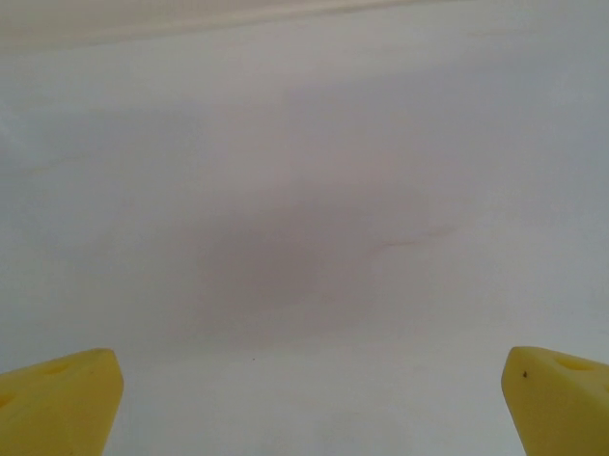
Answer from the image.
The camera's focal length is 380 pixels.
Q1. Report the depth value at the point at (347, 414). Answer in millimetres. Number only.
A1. 234

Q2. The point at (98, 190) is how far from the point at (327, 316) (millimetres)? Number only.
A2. 232

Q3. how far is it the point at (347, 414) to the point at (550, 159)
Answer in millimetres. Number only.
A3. 259

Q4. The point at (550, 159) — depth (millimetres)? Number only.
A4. 312

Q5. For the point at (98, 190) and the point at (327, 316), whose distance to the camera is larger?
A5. point at (98, 190)

